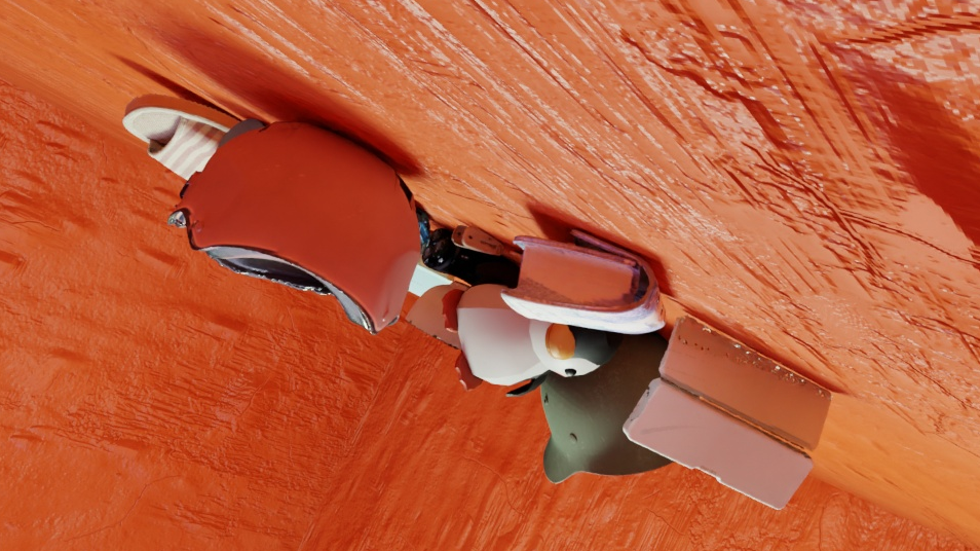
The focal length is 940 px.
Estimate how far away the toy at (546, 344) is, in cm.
104.5
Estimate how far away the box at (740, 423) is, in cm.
93.0
